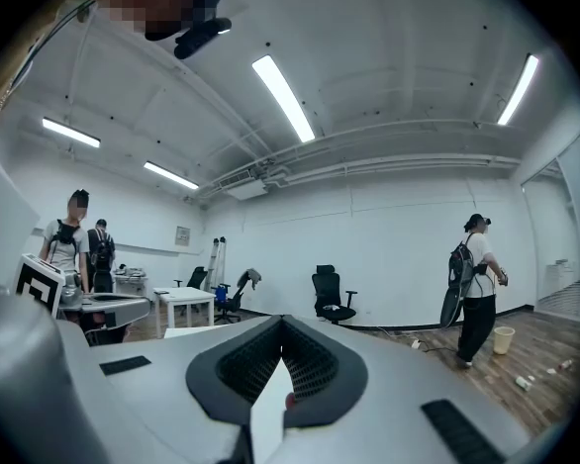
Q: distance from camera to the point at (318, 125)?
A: 2.38 meters.
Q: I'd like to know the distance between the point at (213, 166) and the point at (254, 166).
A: 1.03 meters.
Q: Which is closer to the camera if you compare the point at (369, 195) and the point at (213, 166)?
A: The point at (369, 195).
